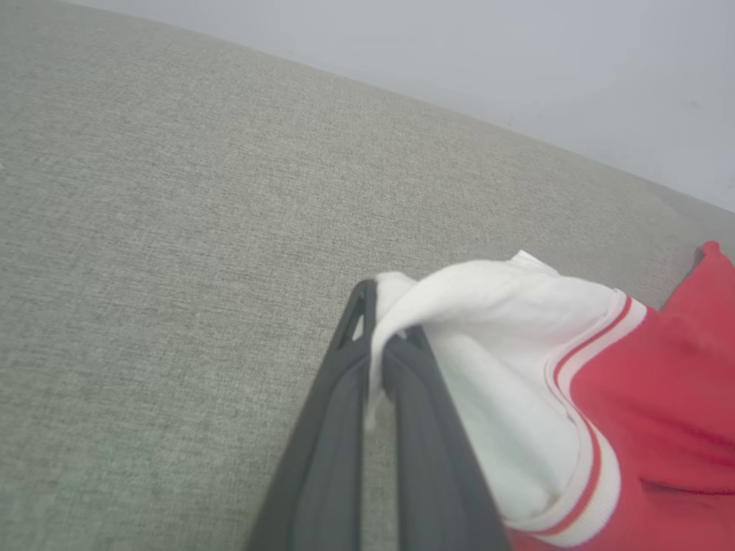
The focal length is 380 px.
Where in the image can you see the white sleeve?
[486,360]

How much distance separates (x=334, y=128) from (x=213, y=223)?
14.2 cm

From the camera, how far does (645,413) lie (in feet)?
0.567

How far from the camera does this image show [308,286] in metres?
0.190

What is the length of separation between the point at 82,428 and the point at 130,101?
0.692 feet

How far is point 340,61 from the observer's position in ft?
1.779

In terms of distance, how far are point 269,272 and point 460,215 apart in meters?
0.140

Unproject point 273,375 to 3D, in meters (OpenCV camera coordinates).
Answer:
(-0.039, 0.042, 0.161)

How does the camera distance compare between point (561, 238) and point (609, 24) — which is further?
point (609, 24)

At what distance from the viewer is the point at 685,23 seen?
471 millimetres

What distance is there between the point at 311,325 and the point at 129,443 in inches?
3.17

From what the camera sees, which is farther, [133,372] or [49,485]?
[133,372]

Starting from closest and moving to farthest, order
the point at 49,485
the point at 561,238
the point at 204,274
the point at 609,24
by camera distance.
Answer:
1. the point at 49,485
2. the point at 204,274
3. the point at 561,238
4. the point at 609,24

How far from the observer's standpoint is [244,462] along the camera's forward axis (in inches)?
5.56

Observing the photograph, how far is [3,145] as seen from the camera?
0.646ft

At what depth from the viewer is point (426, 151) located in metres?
0.310

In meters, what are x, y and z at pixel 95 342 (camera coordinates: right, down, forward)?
(-0.107, 0.026, 0.150)

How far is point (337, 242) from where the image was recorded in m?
0.213
